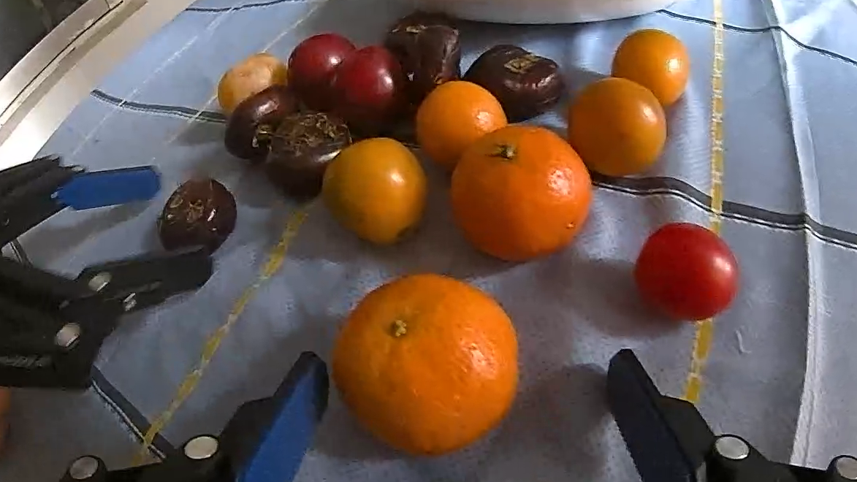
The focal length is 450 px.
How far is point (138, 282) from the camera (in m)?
0.13
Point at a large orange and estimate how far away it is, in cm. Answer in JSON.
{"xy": [427, 353], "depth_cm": 9.6}
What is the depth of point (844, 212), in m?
0.14
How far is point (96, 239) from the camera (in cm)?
20.5
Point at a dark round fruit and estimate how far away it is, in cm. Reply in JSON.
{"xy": [200, 212], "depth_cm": 16.8}
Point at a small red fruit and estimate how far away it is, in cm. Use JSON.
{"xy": [687, 271], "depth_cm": 11.7}
